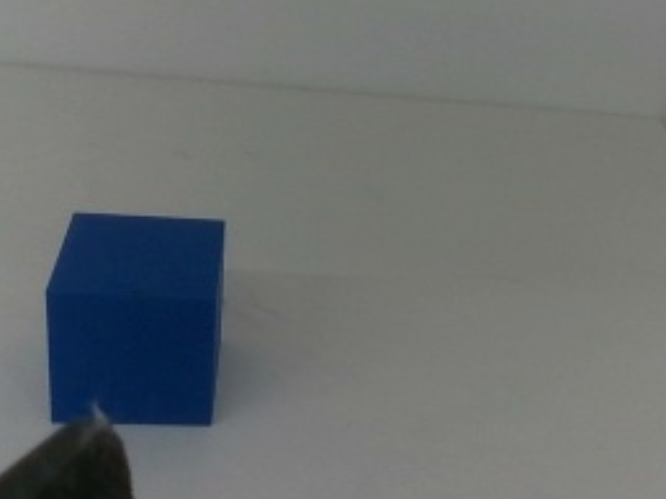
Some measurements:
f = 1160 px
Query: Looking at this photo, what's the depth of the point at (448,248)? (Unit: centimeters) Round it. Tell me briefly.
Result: About 51 centimetres from the camera.
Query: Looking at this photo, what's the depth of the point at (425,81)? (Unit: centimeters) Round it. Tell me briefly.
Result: About 65 centimetres from the camera.
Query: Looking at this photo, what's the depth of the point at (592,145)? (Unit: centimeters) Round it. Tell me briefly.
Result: About 63 centimetres from the camera.
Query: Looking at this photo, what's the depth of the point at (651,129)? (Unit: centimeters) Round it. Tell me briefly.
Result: About 66 centimetres from the camera.
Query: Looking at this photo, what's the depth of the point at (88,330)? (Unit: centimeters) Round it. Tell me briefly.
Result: About 37 centimetres from the camera.
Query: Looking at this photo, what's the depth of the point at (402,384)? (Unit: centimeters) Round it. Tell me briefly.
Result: About 42 centimetres from the camera.
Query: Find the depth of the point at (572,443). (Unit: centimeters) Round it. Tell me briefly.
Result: Estimated at 40 centimetres.
